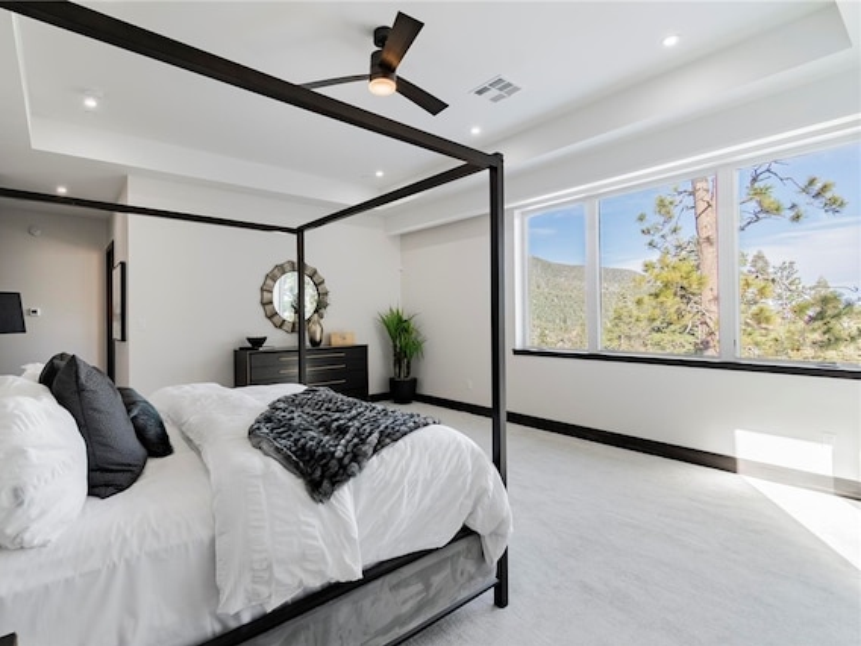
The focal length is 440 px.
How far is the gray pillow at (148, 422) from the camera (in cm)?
175.5
